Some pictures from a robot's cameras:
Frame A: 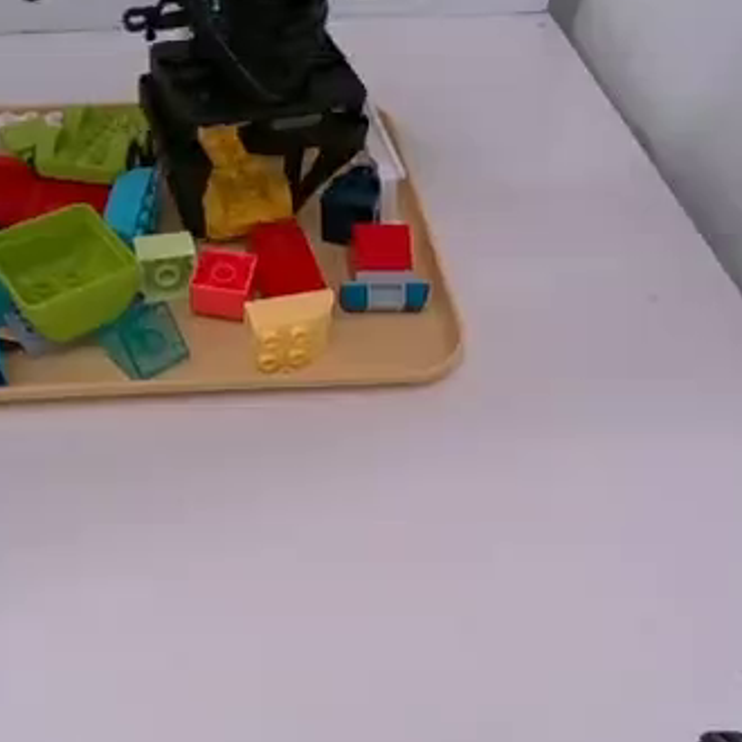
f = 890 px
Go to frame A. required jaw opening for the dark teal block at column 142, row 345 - 4.0 cm
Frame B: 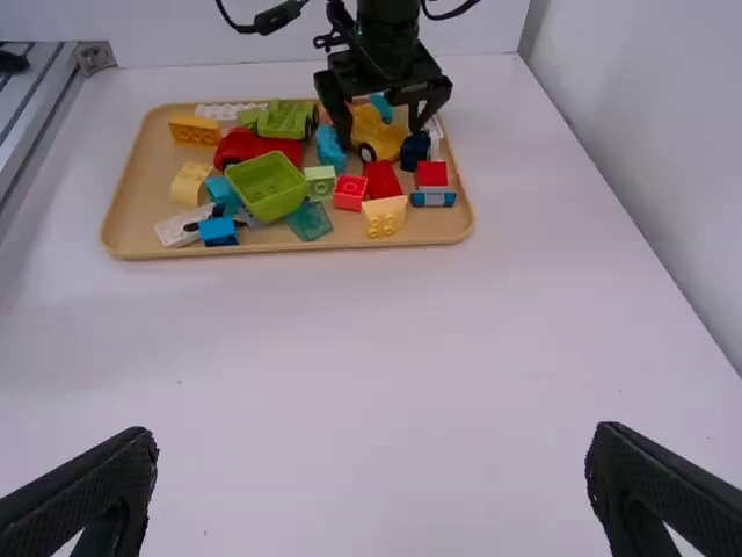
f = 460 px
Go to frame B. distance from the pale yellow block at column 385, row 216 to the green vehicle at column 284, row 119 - 19.2 cm
